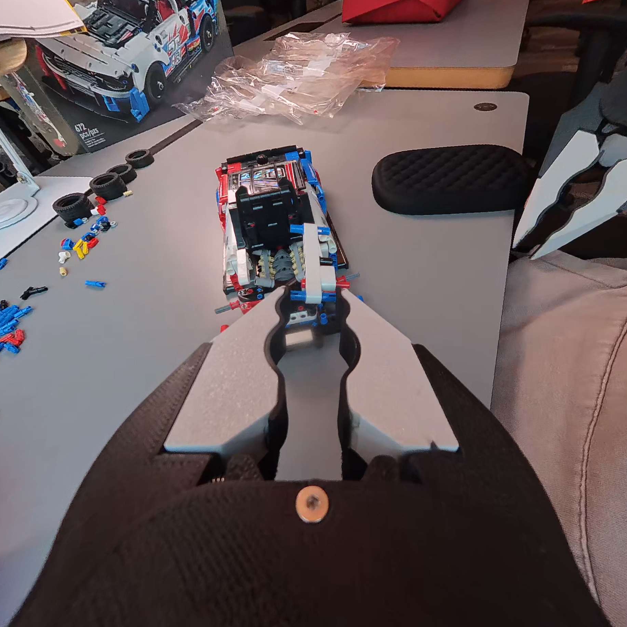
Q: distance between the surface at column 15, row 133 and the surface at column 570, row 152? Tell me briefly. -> Approximately 231.0 centimeters.
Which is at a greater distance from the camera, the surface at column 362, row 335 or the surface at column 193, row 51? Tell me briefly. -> The surface at column 193, row 51 is further away.
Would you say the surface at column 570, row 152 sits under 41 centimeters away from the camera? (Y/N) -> Y
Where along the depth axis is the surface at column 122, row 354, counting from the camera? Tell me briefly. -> 24.6 centimeters.
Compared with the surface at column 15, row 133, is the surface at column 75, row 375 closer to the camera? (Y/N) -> Y
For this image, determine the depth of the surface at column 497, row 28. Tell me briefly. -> About 64.9 centimeters.
